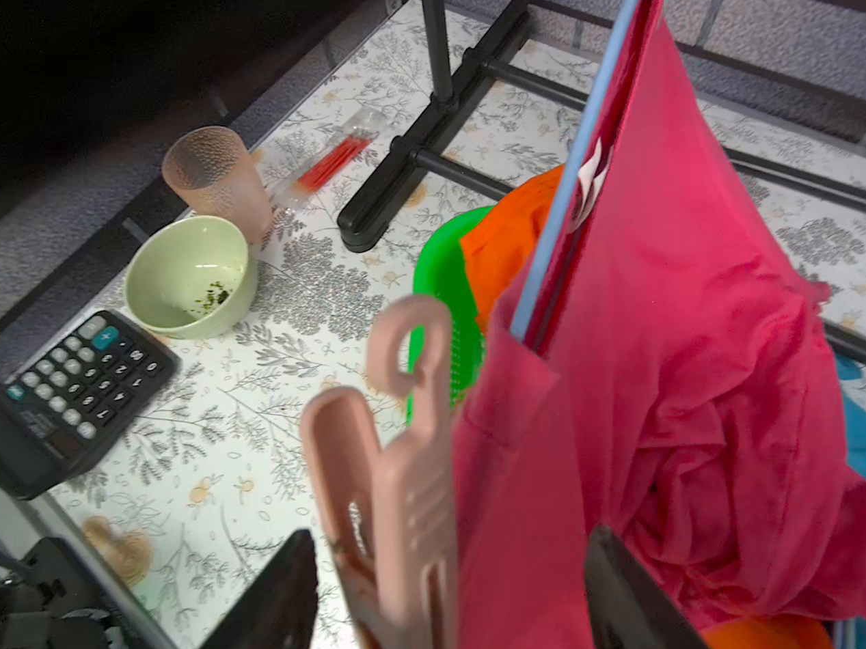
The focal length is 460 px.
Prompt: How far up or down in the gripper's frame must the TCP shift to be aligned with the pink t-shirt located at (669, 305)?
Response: 6.0 centimetres down

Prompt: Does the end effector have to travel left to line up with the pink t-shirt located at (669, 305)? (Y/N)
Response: N

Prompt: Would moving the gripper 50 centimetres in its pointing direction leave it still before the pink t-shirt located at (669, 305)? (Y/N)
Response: N

